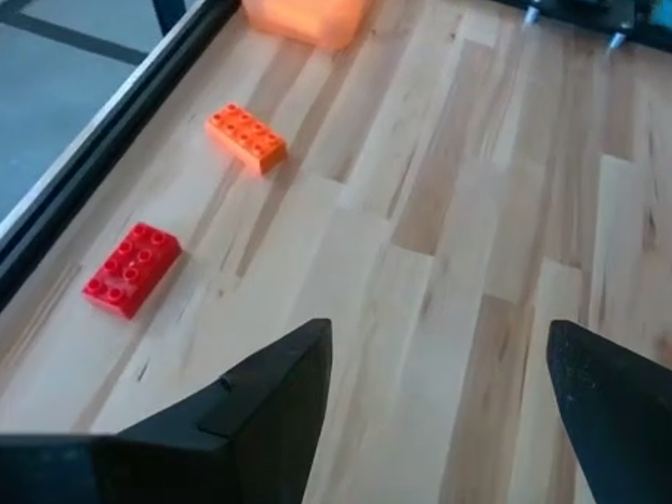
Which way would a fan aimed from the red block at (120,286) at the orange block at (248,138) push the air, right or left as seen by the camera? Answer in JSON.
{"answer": "right"}
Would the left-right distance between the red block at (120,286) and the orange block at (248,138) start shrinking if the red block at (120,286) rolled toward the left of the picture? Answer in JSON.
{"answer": "no"}
